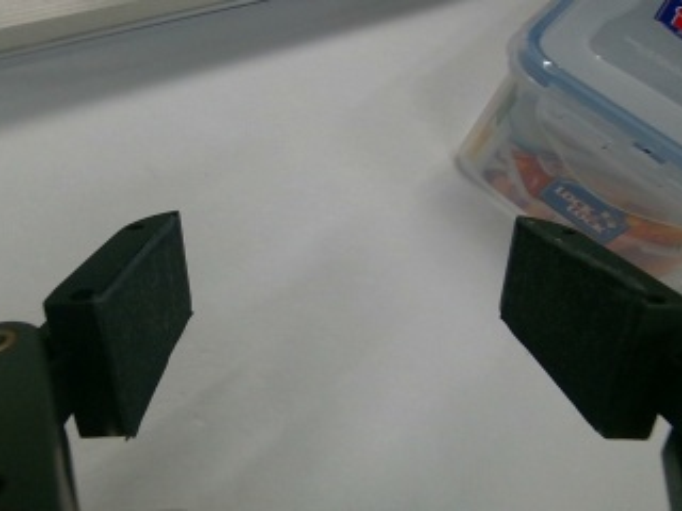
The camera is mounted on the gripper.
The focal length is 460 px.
| the point at (663, 311) z-depth | 7.5 cm |
| the point at (33, 431) vs the point at (484, 437) nearer camera | The point at (33, 431) |
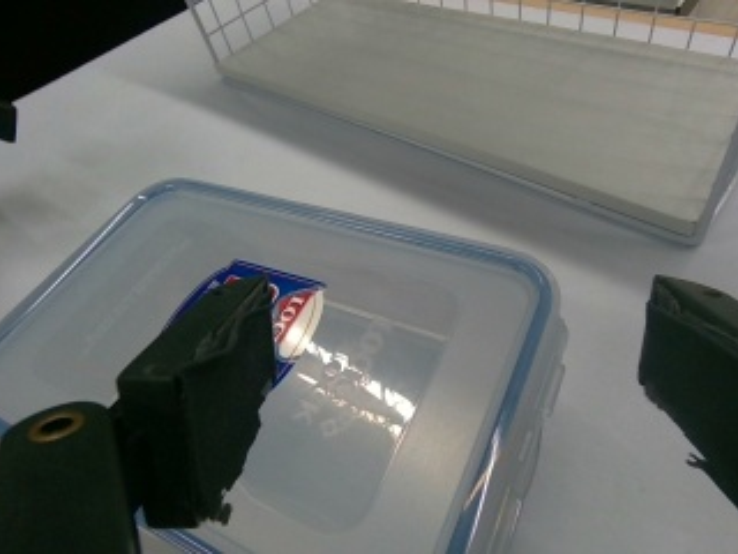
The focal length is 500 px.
| the point at (706, 259) z-depth | 23.0 cm |
| the point at (220, 446) vs the point at (307, 54) nearer camera | The point at (220, 446) |
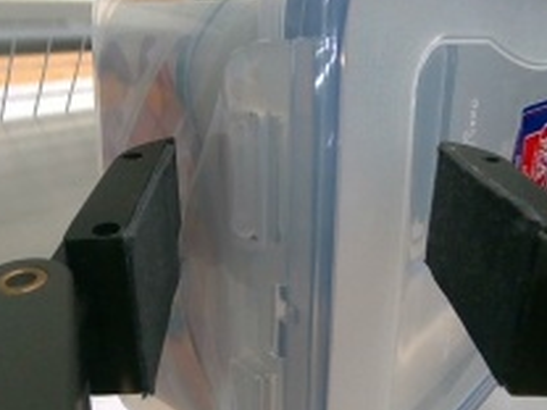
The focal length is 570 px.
| the point at (206, 77) z-depth | 12.0 cm |
| the point at (535, 156) vs the point at (114, 64) nearer camera | The point at (114, 64) |
